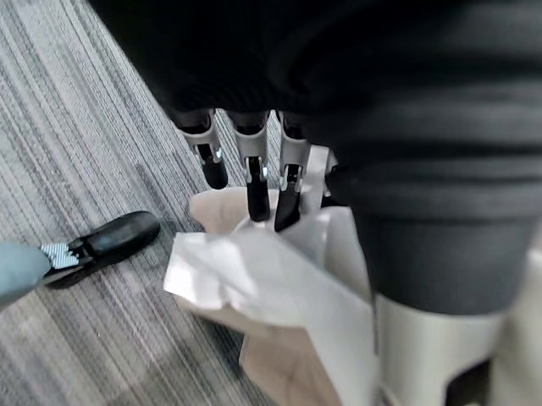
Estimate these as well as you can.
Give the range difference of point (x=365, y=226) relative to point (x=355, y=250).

approximately -6.6 cm

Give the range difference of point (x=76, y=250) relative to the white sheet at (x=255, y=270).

approximately 25.1 cm

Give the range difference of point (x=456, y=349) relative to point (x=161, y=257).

approximately -44.1 cm

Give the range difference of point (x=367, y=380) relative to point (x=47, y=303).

approximately -33.7 cm

